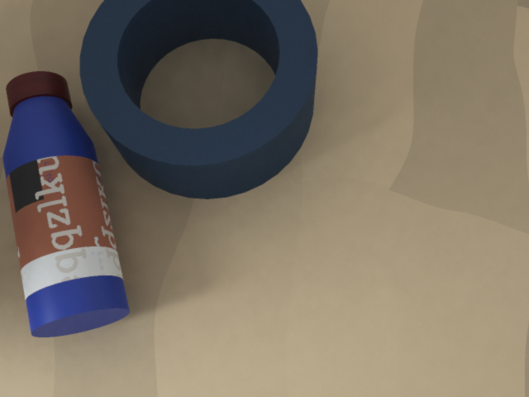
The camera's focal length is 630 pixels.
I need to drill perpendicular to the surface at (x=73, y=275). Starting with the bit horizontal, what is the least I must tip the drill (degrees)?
73
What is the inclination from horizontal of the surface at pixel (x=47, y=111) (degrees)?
31
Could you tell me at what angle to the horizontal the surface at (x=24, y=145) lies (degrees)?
13
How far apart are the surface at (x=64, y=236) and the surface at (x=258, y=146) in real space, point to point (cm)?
9.3
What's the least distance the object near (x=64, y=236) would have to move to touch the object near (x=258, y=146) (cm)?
0.8
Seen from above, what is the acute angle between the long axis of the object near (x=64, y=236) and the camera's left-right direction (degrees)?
74
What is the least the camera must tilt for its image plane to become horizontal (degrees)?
18
